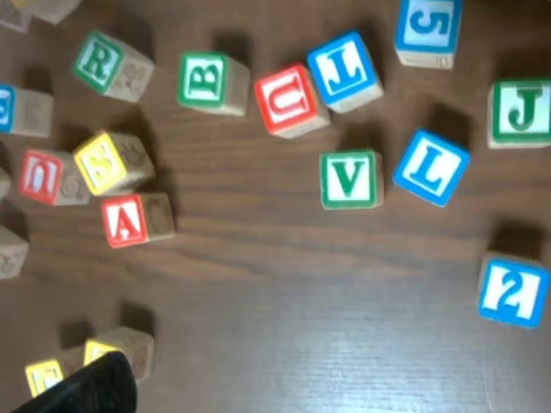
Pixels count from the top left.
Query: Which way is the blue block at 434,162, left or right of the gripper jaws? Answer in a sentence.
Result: The blue block at 434,162 is positioned to the gripper's right.
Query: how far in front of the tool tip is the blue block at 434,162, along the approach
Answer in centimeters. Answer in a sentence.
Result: Moving straight along its axis, the tool tip reaches the level of the blue block at 434,162 after 14.7 cm.
